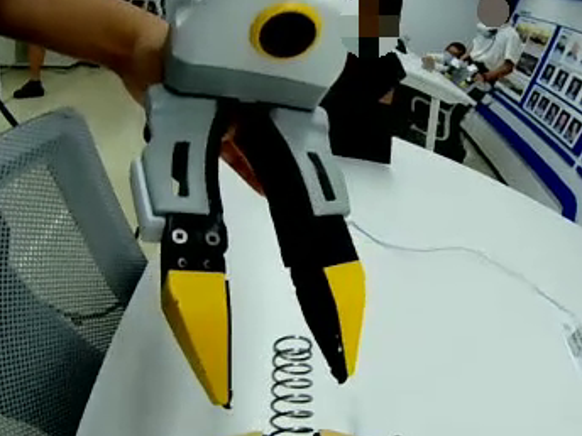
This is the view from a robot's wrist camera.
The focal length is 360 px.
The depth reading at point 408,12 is 374.2 cm.
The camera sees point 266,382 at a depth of 25.4 cm.
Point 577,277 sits 57.1 cm from the camera.
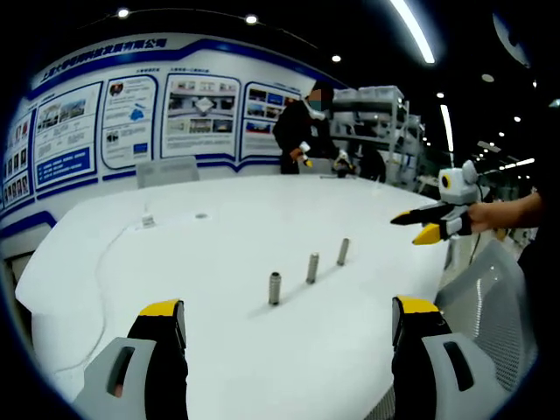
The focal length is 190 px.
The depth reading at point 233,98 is 194.0 cm.
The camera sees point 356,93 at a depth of 214.3 cm.
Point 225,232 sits 45.7 cm from the camera.
